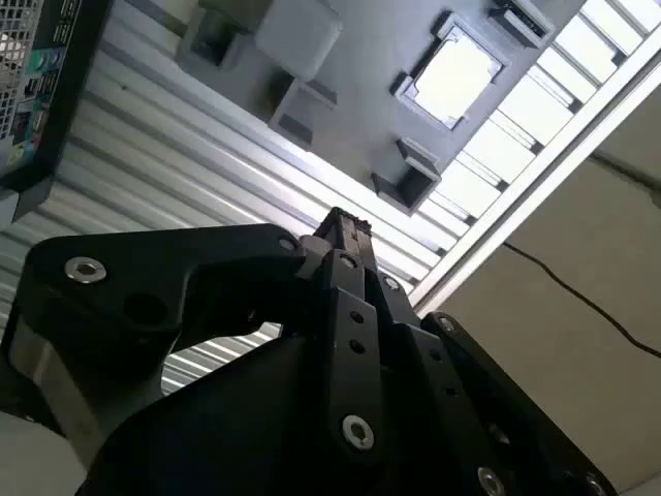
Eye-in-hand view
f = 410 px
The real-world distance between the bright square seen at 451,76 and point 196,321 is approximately 10.2 inches.
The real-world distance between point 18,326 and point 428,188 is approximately 10.6 inches.
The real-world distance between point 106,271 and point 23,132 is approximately 10.8 inches.
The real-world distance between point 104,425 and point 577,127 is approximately 14.7 inches.
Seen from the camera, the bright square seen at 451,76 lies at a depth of 11.1 inches.
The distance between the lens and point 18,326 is 2.9 inches.
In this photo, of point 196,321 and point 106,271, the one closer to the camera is point 106,271.
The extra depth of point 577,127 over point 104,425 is 10.4 inches.
